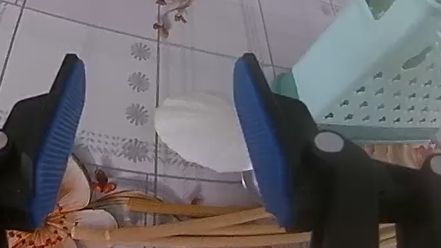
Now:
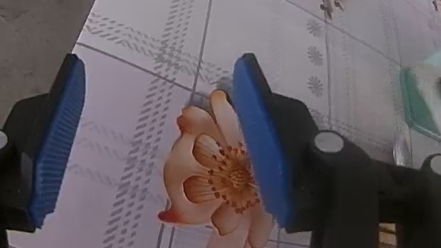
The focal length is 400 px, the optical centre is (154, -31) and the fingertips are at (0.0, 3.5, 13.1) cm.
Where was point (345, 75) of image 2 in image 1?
[181, 95]
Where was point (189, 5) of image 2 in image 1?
out of view
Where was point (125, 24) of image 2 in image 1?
out of view
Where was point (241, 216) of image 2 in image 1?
out of view
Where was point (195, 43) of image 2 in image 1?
out of view
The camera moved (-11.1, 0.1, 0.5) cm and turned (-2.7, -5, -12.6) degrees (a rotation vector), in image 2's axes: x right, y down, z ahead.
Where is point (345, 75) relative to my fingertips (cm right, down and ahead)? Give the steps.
In image 1: (181, 95)
Lens distortion: too large to triangulate
Estimated depth ≈ 25.1 cm
Right of the camera ≈ 13.4 cm
Down from the camera ≈ 7.4 cm
Offset = (right, down, depth) - fingertips = (13.4, 7.4, 25.1) - (0.0, 3.5, 13.1) = (13.4, 3.9, 12.0) cm
Is that point where the fingertips would close? no
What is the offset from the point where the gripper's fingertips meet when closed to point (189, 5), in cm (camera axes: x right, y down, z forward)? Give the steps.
In image 1: out of view, so can't triangulate
Estimated depth ≈ 22.9 cm
Right of the camera = (x - centre x) · depth / focal length = (189 - 154) · 22.9 / 400 = 2.0 cm
Down from the camera = (y - centre y) · depth / focal length = (5 - (-31)) · 22.9 / 400 = 2.1 cm
Offset = (right, down, depth) - fingertips = (2.0, 2.1, 22.9) - (0.0, 3.5, 13.1) = (2.0, -1.4, 9.8) cm
Is that point where the fingertips would close? no
